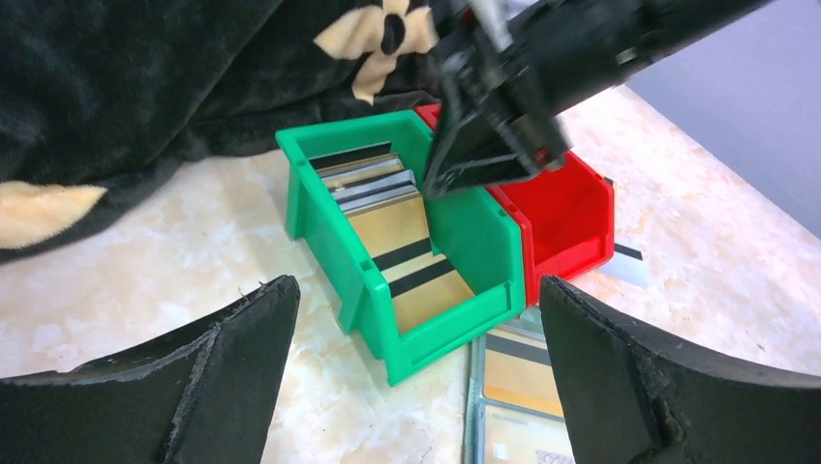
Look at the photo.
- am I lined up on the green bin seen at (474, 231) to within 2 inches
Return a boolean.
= False
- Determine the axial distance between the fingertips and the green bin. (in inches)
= 4.9
